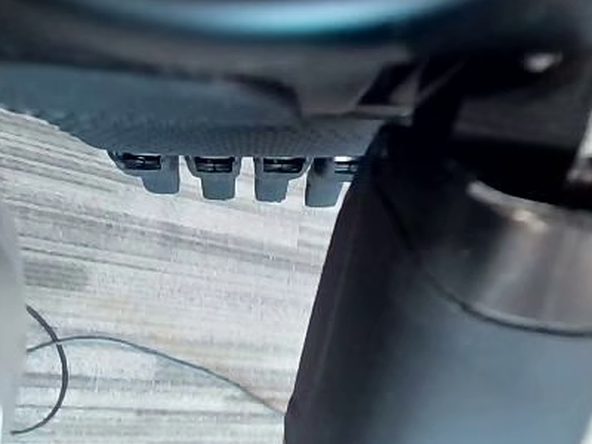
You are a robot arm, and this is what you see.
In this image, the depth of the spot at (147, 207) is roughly 59.9 cm.
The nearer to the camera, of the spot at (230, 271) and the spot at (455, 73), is the spot at (455, 73).
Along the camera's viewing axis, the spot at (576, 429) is 4.7 cm out.
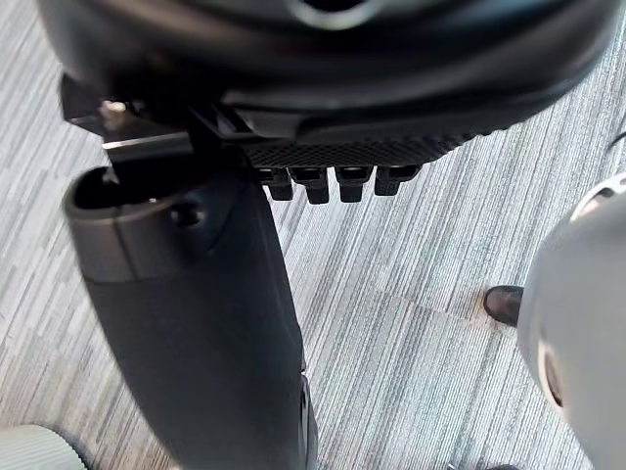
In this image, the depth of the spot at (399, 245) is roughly 59.3 cm.
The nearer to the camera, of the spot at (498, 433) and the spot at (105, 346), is the spot at (498, 433).
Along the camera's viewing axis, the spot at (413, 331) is 55.0 cm out.
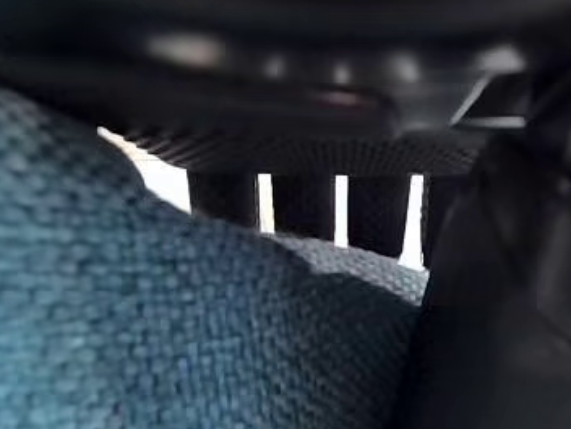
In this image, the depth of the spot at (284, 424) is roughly 5.9 cm.
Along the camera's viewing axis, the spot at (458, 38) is 4.7 cm out.
